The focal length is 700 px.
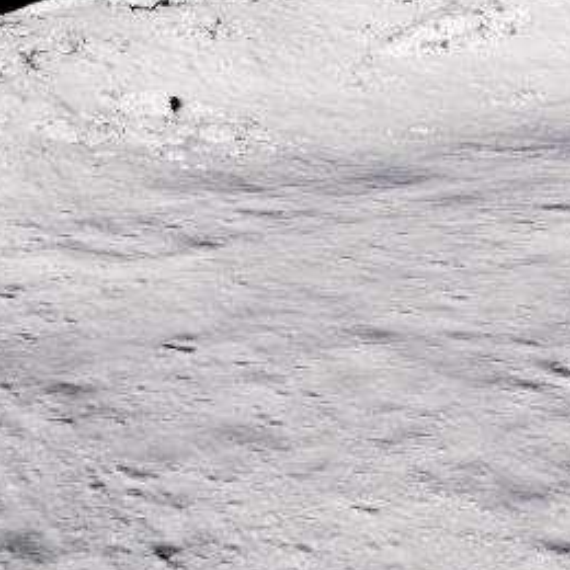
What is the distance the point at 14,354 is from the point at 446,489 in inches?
395

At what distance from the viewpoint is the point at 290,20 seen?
1938 inches

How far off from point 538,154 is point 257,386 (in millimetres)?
20832

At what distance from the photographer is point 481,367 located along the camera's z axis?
1412 cm

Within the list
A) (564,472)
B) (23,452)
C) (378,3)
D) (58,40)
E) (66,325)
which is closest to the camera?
(564,472)

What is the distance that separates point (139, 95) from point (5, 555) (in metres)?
28.0

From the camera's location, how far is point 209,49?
43.4 metres

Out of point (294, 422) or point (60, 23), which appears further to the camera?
point (60, 23)

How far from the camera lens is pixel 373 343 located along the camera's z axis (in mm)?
15298

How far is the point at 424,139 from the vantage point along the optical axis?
3369cm

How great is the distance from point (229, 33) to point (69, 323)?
33.2 metres

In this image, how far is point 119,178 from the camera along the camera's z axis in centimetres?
2877

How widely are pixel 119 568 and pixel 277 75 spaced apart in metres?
35.4

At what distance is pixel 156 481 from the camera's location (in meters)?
11.6

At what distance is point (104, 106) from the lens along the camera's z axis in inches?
1378

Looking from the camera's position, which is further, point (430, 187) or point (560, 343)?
point (430, 187)

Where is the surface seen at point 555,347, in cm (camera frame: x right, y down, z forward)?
(569, 127, 1465)

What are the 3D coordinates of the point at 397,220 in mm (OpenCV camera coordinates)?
(3695, -2164, 22625)

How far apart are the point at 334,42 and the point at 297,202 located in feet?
81.7

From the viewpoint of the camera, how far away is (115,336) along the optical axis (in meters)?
16.4

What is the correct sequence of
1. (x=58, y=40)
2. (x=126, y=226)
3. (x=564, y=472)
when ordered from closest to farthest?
(x=564, y=472), (x=126, y=226), (x=58, y=40)

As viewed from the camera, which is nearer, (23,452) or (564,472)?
(564,472)

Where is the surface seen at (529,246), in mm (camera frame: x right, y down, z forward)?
(6914, -1135, 19574)
